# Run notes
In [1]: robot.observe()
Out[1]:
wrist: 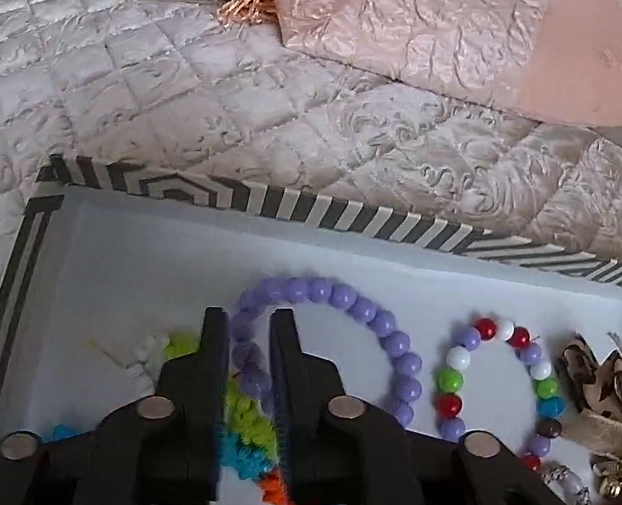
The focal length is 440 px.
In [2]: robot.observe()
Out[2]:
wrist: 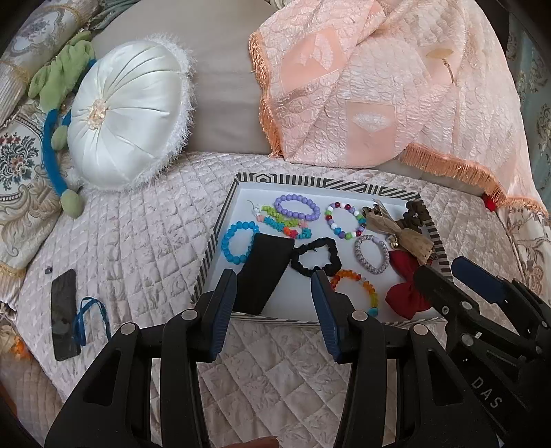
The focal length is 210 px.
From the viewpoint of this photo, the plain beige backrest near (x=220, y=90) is 39.2 cm away.
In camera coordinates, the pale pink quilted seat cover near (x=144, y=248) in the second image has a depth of 29.0 cm.
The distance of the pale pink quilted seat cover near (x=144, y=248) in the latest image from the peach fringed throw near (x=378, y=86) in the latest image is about 50.4 cm.
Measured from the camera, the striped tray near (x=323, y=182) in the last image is 33.6 cm away.
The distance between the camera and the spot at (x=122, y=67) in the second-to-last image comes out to 19.1 cm.
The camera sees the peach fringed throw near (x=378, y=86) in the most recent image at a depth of 30.4 cm.
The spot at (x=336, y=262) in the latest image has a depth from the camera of 26.5 cm.
